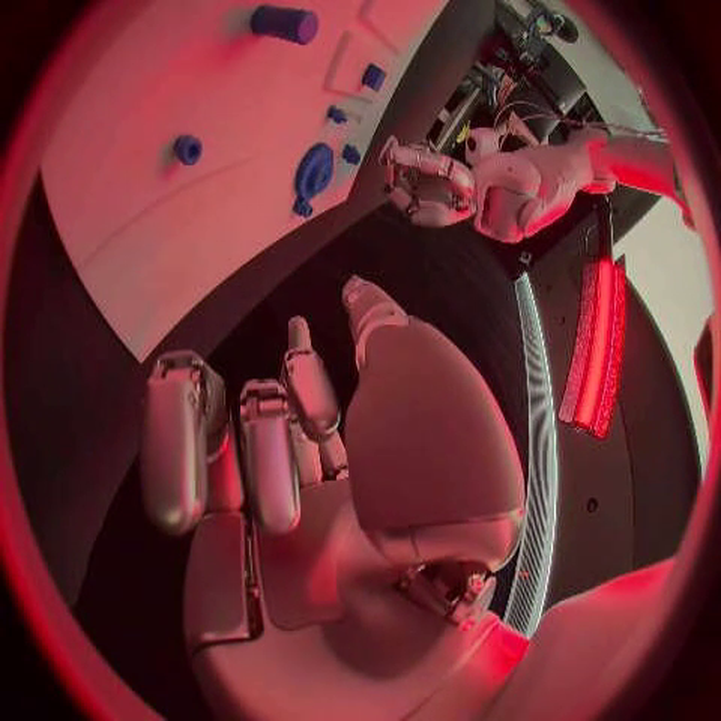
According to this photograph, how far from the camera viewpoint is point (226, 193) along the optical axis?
0.124 metres

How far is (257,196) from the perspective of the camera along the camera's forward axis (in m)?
0.160

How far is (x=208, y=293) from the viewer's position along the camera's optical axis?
0.180 metres

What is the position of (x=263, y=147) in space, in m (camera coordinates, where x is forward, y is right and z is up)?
(0.124, -0.078, 0.144)

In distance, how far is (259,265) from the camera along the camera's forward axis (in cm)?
25.3

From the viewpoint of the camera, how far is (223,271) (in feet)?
0.606

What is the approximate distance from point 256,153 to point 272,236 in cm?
11.3

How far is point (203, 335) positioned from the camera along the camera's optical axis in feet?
0.720

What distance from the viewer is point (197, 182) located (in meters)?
0.093

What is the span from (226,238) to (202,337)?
0.386ft

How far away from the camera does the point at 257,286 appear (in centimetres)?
28.6

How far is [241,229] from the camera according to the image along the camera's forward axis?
170 mm

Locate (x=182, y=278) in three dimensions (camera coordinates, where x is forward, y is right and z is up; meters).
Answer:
(0.134, -0.153, 0.058)

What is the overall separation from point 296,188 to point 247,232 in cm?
7.3

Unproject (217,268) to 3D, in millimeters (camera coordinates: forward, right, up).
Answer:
(172, -144, 77)
